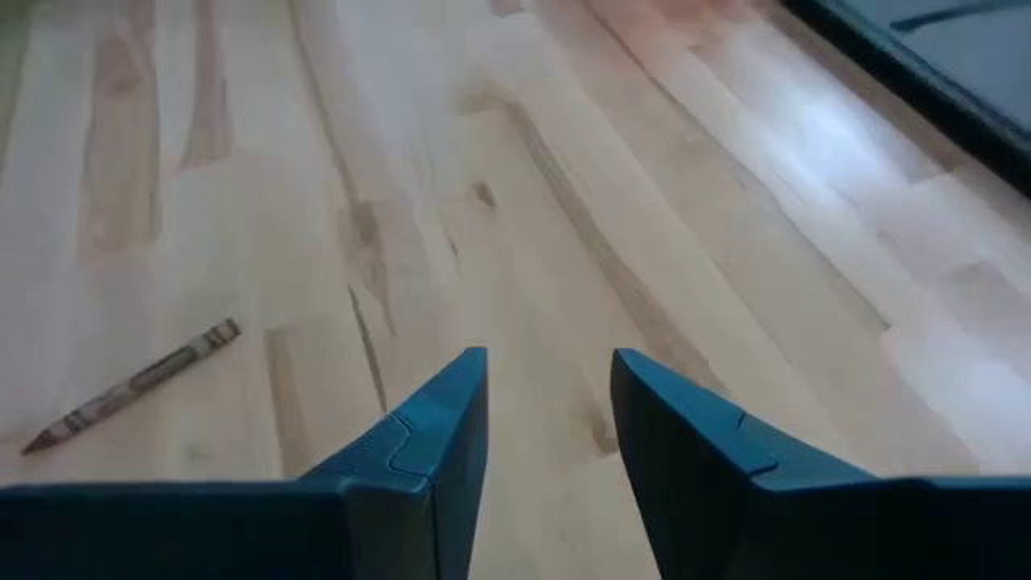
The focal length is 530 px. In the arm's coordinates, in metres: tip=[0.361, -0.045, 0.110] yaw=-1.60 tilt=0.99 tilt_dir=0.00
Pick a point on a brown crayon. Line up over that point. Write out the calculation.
Brown crayon: pixel (126, 392)
Spot straight below the gripper: (555, 514)
Gap right in the image ≈ -0.187 m
Gap up in the image ≈ 0.050 m
Image right, in the arm's axes = (cos(yaw), sin(yaw)) = (cos(-1.60), sin(-1.60)) = (-0.029, -1.000)
Image up, in the arm's axes = (-sin(yaw), cos(yaw)) = (1.000, -0.029)
Move = gap right × image right + gap up × image up = -0.187 × (-0.029, -1.000) + 0.050 × (1.000, -0.029) = (0.055, 0.186) m
New position = tip + move = (0.361, -0.045) + (0.055, 0.186) = (0.416, 0.141) m
Length of the move = √(0.055² + 0.186²) = 0.194 m
Lined up already (within 0.02 m)? 0.194 ≥ 0.02, so no
